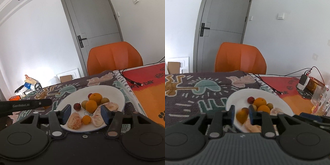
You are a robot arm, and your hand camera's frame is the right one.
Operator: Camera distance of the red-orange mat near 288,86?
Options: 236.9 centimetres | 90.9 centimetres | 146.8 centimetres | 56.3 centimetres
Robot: 56.3 centimetres
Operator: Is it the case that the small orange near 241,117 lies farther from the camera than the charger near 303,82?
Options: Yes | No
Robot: No
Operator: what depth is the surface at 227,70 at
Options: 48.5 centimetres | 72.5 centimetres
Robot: 72.5 centimetres
